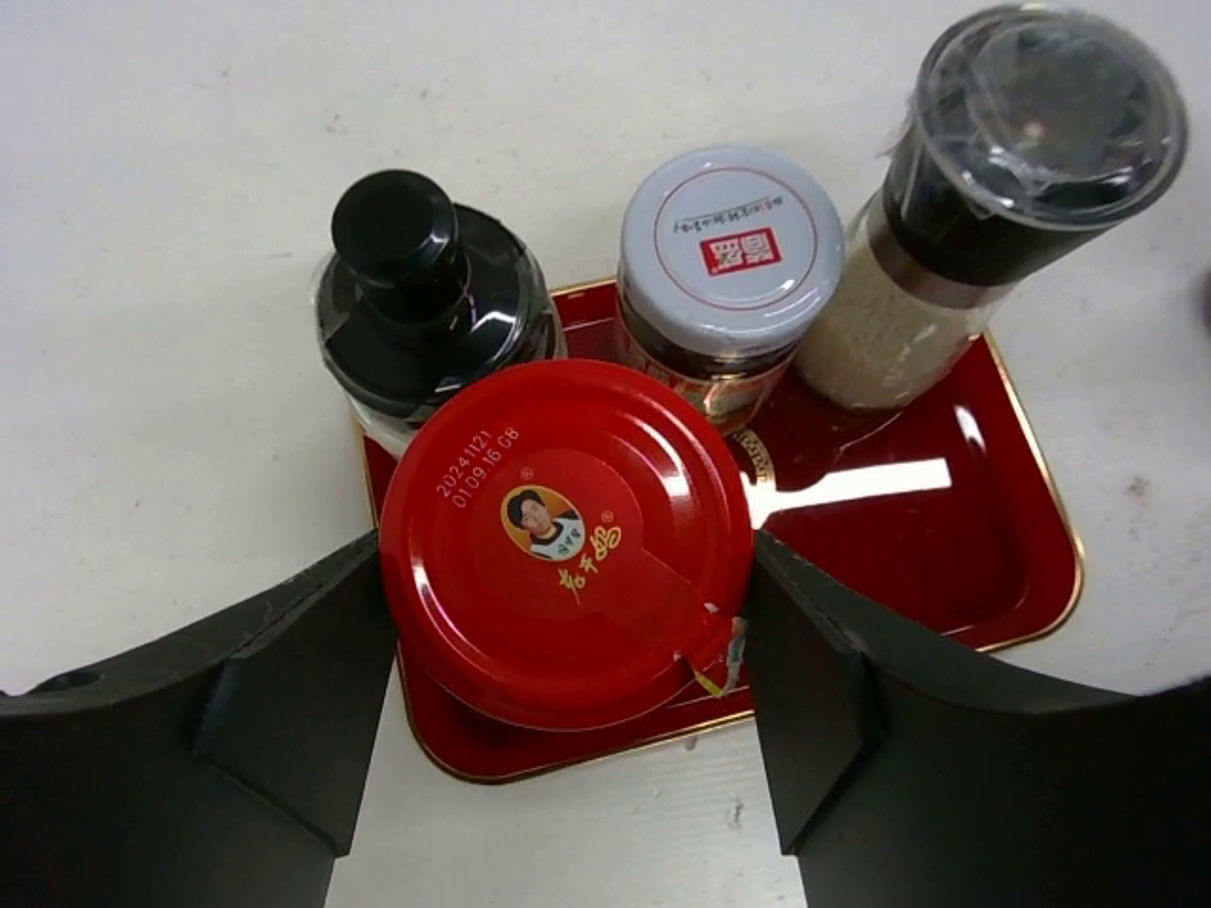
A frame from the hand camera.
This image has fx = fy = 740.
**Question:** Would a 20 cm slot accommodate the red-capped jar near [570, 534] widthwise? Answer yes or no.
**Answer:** yes

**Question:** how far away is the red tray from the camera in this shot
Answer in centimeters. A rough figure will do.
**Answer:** The estimated depth of the red tray from the camera is 28 cm.

